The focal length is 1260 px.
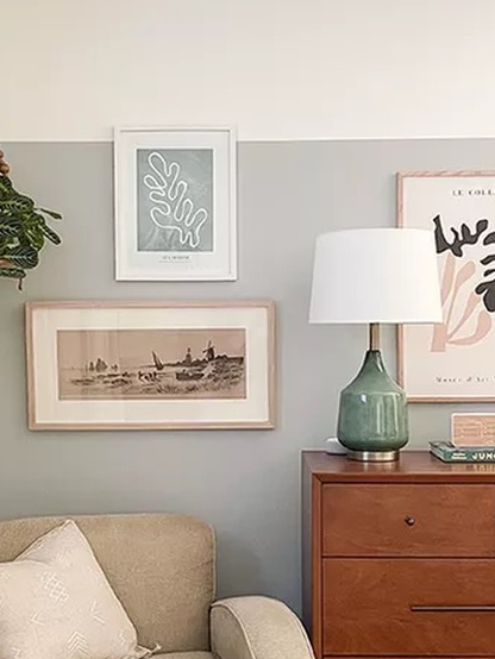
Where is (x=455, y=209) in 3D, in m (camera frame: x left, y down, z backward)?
(-0.63, -0.36, -3.87)

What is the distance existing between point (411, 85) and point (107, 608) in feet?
5.98

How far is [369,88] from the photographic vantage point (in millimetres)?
3891

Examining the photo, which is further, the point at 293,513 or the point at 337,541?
the point at 293,513

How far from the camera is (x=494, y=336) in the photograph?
3.87m

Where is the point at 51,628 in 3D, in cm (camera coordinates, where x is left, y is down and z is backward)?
(48, 73, -302)

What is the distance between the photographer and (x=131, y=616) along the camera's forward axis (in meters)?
3.42

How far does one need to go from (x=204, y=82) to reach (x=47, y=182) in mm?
565

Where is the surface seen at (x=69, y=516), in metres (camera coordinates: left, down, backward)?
(0.53, 0.56, -3.72)

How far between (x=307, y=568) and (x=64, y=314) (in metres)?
1.07

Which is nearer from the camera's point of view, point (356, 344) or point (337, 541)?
point (337, 541)

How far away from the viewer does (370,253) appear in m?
3.37

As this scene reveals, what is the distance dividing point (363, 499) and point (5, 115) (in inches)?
63.7

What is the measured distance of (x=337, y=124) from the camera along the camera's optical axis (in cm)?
389

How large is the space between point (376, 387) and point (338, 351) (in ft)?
1.45

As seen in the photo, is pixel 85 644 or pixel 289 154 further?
pixel 289 154

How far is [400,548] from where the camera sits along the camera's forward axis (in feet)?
10.7

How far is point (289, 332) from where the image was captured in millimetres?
3868

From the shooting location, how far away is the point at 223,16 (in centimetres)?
389

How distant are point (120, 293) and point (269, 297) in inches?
17.9

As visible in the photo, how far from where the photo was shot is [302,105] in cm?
389
